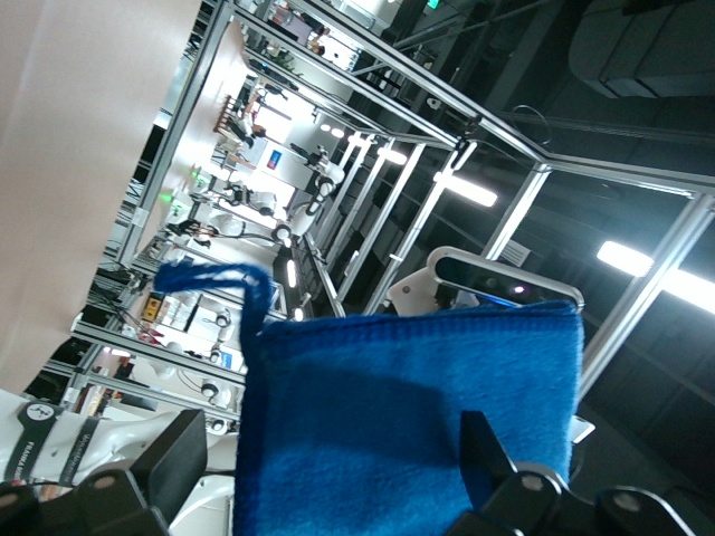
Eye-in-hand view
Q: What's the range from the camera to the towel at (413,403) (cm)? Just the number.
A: 15.1
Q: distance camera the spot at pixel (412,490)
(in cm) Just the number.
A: 15.0
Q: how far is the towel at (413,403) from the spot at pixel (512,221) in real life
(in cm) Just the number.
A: 139.1
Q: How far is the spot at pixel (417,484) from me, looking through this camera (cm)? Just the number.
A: 15.1
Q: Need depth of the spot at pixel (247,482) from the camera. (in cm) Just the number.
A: 13.3
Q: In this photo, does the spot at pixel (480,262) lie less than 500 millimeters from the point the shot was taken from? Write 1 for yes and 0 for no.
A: 1
